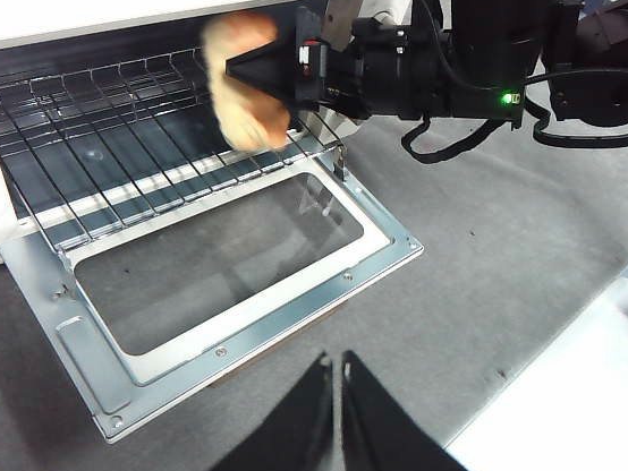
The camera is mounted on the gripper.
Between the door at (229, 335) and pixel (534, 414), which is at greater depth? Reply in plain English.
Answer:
My answer is pixel (534, 414).
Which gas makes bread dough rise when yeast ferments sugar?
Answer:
Carbon dioxide
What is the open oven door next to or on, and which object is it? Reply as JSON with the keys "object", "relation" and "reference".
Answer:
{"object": "oven door", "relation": "above", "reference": "grey surface"}
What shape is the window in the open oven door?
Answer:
Rectangle with rounded corners
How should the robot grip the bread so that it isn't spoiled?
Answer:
Gently, without squashing it
